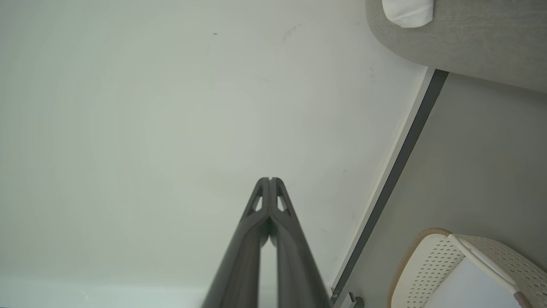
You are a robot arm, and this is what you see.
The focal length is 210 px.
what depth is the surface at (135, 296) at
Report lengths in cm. around 97.9 cm
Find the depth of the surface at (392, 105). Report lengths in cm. around 57.7 cm
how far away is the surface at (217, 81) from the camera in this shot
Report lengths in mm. around 516 mm
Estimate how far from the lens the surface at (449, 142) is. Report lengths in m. around 0.529 m
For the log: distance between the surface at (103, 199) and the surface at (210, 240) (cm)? around 38.3 cm
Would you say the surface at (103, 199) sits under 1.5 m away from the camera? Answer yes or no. yes
